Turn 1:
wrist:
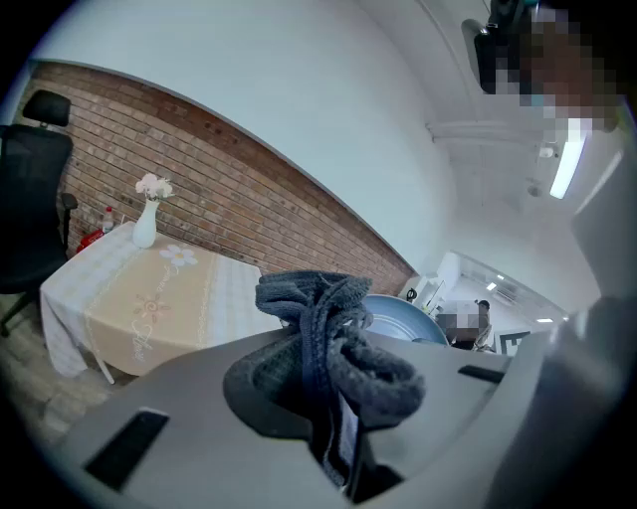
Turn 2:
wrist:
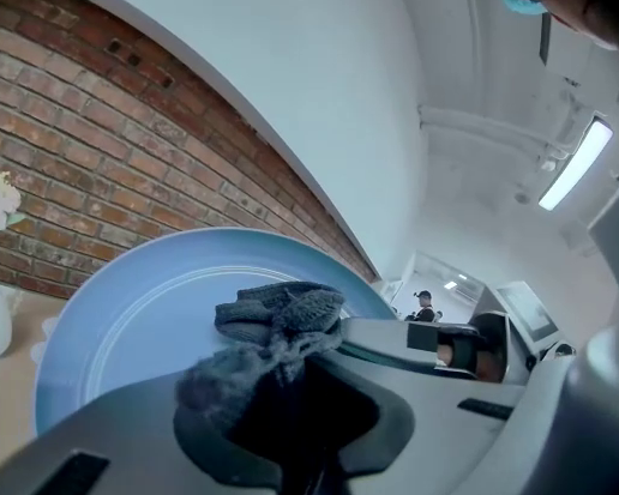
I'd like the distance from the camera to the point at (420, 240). 313.9 centimeters
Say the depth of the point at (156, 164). 42.5 centimeters
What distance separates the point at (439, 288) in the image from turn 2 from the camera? 434.6 centimeters
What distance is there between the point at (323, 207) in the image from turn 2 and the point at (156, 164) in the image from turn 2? 91.1 centimeters
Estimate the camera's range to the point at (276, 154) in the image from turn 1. 87.6 centimeters
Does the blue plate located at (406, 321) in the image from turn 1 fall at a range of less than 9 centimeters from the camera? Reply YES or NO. NO
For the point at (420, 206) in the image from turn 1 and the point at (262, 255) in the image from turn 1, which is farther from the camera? the point at (420, 206) in the image from turn 1
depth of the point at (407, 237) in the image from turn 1 176.0 centimeters
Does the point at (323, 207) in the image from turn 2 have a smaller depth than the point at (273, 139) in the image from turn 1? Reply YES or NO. NO
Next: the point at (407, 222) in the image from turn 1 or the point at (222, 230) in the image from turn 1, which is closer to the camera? the point at (222, 230) in the image from turn 1
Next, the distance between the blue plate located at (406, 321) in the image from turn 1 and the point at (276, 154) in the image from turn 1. 110.3 centimeters
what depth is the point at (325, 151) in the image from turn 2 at 76.9 centimeters
